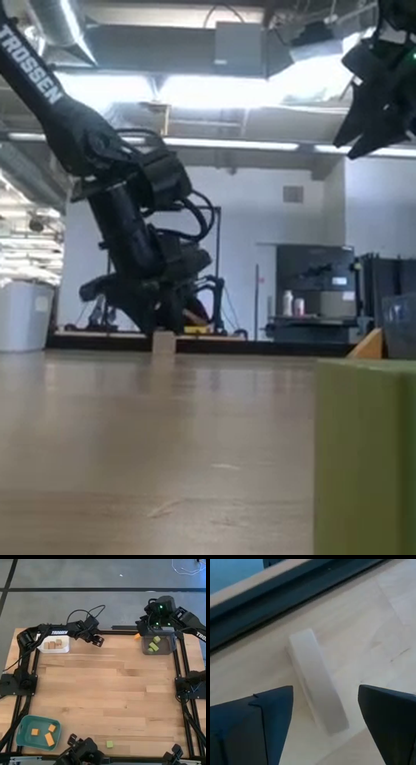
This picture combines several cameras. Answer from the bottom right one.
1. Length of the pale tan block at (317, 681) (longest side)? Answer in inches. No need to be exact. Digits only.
3
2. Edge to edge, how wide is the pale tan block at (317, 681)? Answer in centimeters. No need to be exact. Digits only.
2
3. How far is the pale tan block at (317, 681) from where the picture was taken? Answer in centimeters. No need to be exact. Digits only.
12
